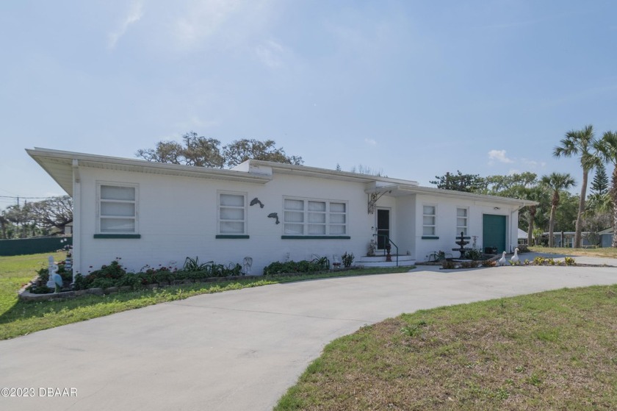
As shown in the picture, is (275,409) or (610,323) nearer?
(275,409)

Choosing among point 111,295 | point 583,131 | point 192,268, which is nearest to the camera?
point 111,295

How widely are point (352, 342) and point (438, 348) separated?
1.06m

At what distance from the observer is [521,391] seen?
3.64 m

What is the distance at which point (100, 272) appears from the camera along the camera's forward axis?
941cm

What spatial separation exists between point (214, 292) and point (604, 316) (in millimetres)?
7524

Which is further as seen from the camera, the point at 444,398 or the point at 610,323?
the point at 610,323

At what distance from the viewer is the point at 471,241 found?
17.8 m

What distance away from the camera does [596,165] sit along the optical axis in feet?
81.6

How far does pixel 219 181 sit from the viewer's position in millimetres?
11875

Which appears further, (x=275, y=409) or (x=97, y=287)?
(x=97, y=287)

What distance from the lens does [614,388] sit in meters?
3.72

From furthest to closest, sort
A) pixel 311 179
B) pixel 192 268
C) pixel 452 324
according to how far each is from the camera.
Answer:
pixel 311 179 > pixel 192 268 > pixel 452 324

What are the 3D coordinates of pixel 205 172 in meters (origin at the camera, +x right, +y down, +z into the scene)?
(-3.12, -1.00, 11.27)

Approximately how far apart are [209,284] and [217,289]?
3.23 feet

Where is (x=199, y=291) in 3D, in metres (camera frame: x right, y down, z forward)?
(-2.55, 2.01, 8.69)

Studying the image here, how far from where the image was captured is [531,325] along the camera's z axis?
217 inches

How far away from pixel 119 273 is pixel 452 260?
1217cm

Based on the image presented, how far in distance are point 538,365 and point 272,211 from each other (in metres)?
9.67

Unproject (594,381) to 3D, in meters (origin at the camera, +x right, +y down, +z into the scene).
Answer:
(2.99, 1.83, 3.89)

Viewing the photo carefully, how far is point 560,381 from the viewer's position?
12.7ft

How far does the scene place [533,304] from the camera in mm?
6789

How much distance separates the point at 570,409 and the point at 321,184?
11.2 m
